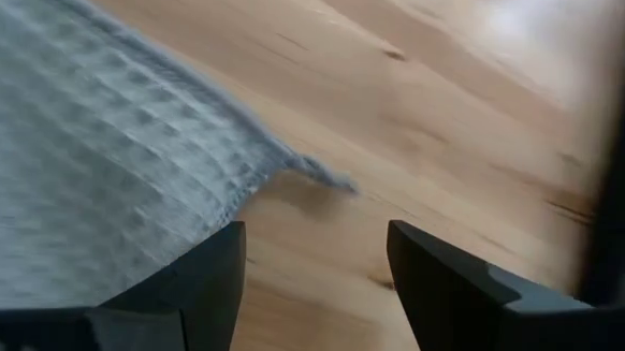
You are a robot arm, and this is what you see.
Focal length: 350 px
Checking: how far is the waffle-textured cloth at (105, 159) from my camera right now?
The depth is 0.106 m.

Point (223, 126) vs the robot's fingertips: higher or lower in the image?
In the image, point (223, 126) appears higher than the robot's fingertips.

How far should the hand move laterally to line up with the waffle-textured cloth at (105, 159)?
0.066 m to the left, more or less.

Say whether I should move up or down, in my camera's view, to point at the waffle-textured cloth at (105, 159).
Looks like up.

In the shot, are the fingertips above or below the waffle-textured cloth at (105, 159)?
In the shot, the fingertips are below the waffle-textured cloth at (105, 159).

